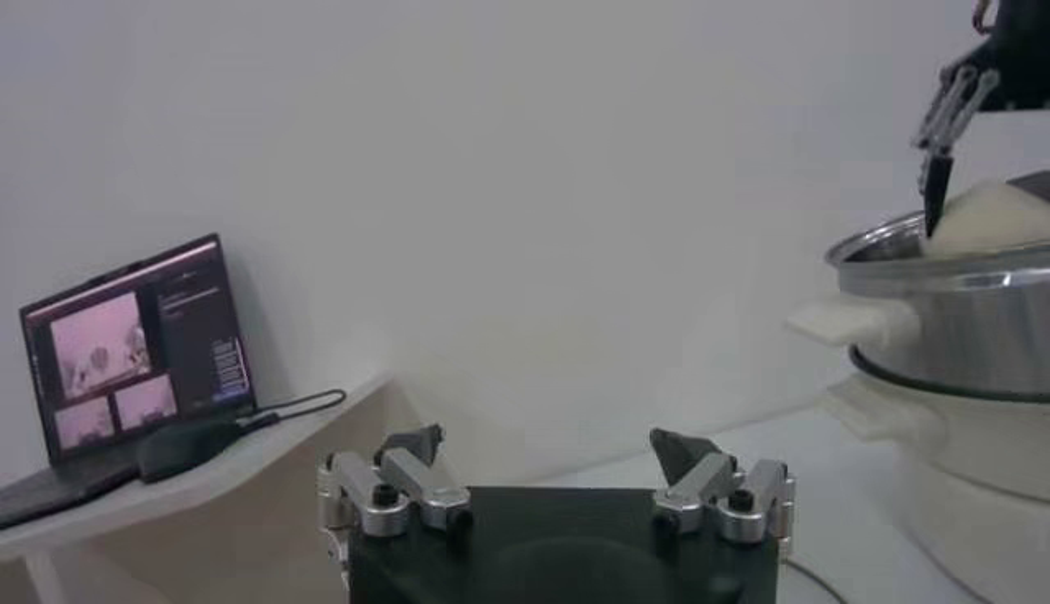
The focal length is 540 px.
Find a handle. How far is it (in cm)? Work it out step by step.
Location: (844, 319)
Edges: (786, 320), (919, 320)
Apparent span = 919 - 786 = 133 px
Physical span ≈ 7.9 cm
Depth = focal length * physical span / apparent span = 540 * 7.9 / 133 = 32.1 cm
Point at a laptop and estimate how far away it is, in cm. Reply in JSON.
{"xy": [133, 338], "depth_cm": 76.6}
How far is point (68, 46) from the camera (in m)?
0.78
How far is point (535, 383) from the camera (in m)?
0.72
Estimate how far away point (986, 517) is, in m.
0.29
